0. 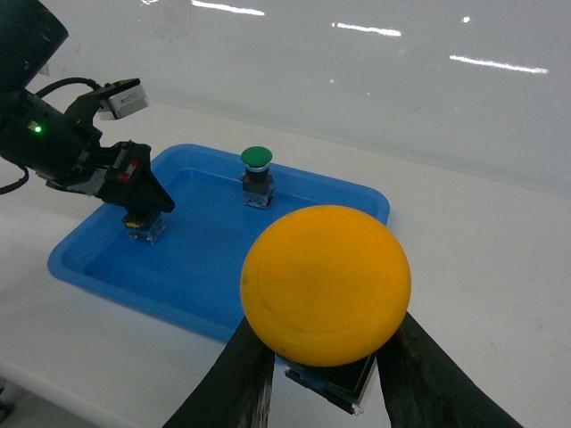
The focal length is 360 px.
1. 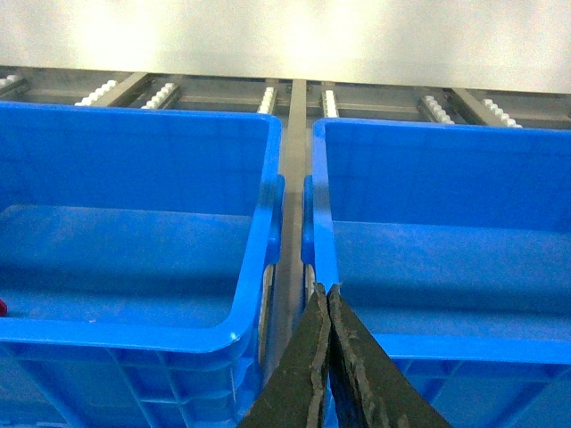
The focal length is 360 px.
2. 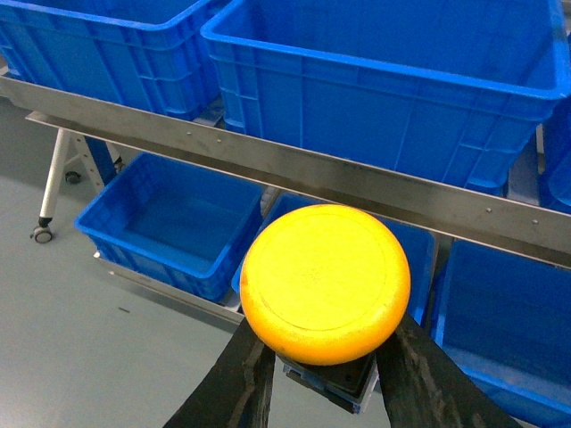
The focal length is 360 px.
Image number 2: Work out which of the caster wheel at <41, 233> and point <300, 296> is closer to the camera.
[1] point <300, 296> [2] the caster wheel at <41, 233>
[1]
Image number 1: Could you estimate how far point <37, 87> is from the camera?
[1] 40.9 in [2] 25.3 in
[1]
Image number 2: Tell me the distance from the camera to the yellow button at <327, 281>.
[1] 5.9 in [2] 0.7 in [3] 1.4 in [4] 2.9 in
[4]
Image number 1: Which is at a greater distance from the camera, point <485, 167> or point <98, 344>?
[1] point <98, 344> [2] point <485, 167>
[2]
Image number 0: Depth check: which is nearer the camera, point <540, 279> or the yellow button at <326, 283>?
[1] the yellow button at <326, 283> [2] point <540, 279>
[1]
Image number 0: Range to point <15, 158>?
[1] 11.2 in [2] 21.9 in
[1]
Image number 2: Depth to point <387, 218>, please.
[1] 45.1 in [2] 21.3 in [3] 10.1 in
[2]
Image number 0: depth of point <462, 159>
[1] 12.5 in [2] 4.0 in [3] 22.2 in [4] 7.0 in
[3]
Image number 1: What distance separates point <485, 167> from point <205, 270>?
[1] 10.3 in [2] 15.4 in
[2]
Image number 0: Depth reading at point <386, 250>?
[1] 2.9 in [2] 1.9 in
[1]
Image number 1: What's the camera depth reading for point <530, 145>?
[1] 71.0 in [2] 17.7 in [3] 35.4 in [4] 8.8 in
[2]
